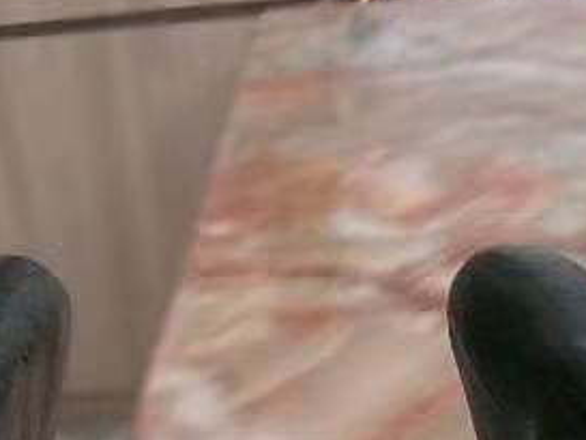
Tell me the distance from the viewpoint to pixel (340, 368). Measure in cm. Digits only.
32
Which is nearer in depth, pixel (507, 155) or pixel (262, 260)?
pixel (262, 260)
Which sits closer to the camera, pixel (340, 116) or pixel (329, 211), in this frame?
pixel (329, 211)
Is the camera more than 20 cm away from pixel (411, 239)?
yep
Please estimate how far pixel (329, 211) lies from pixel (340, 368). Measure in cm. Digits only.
15
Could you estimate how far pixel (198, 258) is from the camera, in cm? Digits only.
41
